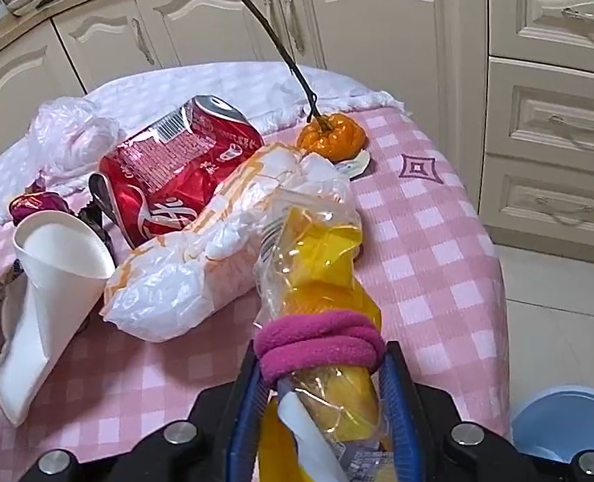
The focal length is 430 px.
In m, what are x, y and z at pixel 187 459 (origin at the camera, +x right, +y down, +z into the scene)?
(-0.021, 0.041, 0.072)

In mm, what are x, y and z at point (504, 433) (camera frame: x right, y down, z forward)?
(80, 76, 142)

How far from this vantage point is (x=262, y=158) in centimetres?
19.5

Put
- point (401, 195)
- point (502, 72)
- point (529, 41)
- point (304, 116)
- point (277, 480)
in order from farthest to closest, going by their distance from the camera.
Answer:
point (502, 72) → point (529, 41) → point (304, 116) → point (401, 195) → point (277, 480)

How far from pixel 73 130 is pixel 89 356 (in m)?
0.204

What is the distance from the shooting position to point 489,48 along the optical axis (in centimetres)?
65.6

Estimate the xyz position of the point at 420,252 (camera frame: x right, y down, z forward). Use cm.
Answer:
(5.7, 0.5, 19.4)

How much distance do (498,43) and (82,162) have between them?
68.4cm

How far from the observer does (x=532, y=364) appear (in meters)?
0.806

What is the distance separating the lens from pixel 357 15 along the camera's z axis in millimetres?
725

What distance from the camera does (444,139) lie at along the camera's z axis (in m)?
0.856

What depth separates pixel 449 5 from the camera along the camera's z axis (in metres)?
0.630

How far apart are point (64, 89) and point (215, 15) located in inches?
25.75

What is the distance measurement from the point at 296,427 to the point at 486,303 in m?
0.113

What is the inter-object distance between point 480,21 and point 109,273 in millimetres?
717

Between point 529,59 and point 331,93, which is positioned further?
point 529,59

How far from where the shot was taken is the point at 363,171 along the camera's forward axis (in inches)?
9.46

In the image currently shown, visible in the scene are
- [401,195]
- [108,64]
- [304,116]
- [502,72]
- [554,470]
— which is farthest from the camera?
[108,64]

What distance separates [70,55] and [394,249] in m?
1.357

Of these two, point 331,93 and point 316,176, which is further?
point 331,93

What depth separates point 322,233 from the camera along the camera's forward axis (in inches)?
4.96

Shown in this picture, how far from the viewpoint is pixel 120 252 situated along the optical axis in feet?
0.815
